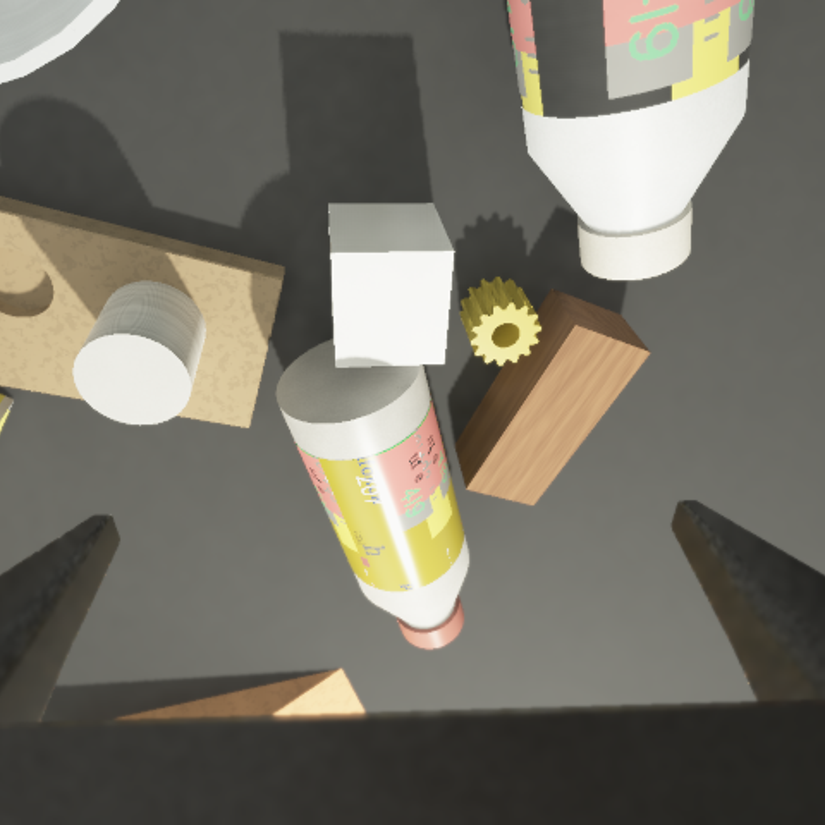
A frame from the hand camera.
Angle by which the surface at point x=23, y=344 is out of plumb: 90 deg
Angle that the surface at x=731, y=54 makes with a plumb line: 59 deg
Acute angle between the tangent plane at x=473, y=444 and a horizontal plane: 90 deg
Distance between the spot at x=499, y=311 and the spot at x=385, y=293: 4.5 centimeters
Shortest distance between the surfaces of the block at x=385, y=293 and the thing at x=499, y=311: 1.2 centimeters
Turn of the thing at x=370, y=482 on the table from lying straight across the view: 78 deg
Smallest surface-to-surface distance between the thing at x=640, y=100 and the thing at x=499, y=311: 2.1 centimeters
